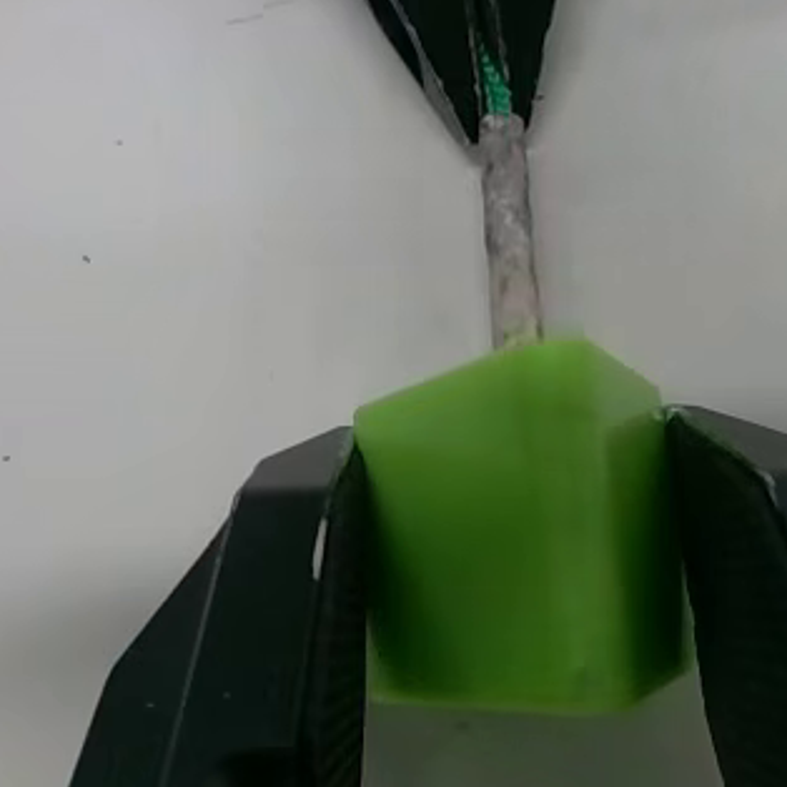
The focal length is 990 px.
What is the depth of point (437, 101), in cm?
11.0
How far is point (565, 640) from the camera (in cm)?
7.6
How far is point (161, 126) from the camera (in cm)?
11.2
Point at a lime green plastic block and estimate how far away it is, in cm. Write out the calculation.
Position in the image: (522, 522)
Edges: (509, 349), (534, 712)
Size in pixels = sqrt((534 - 509)^2 + (712 - 349)^2) = 364 px
Actual size ≈ 2.9 cm
Distance = focal length * actual size / size in pixels = 990 * 2.9 / 364 = 7.9 cm
